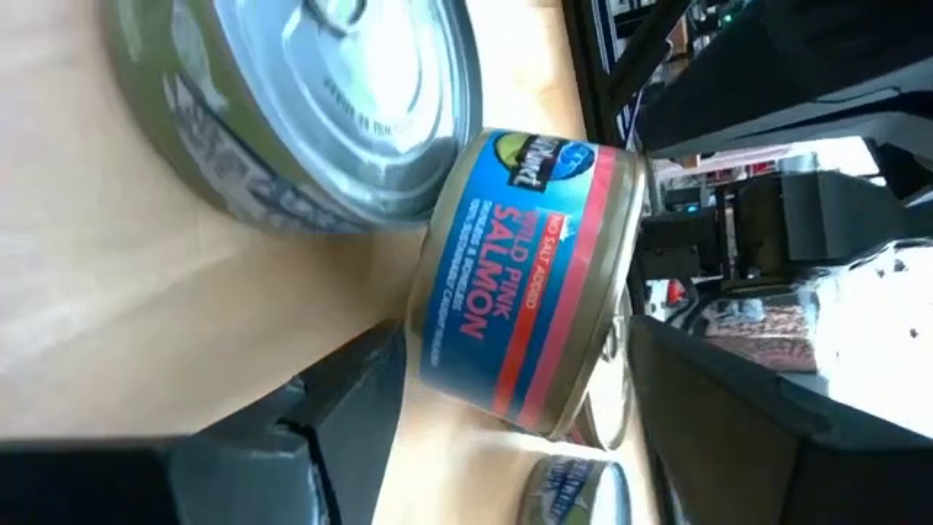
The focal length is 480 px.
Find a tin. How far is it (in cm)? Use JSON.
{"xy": [306, 104], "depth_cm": 8.7}
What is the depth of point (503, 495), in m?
0.194
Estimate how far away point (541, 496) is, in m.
0.215
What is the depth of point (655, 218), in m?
0.399
